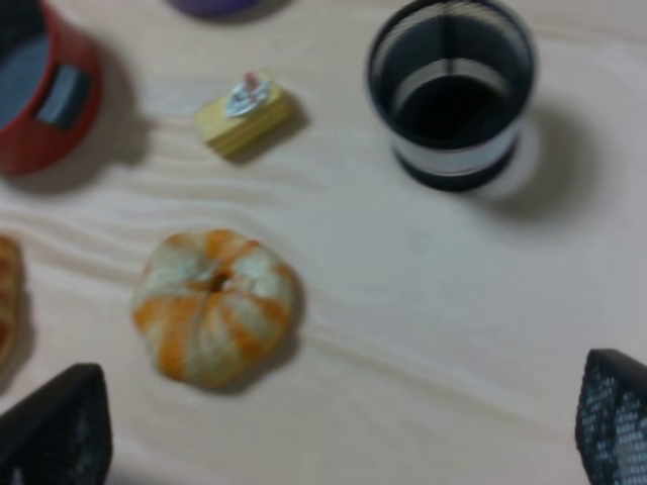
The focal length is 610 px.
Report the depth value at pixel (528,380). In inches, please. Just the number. 15.1
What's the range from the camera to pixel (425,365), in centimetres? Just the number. 39.7
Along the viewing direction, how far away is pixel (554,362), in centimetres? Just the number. 38.2
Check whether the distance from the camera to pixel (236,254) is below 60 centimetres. yes
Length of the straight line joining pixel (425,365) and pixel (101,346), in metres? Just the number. 0.231
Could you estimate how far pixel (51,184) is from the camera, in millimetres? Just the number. 480
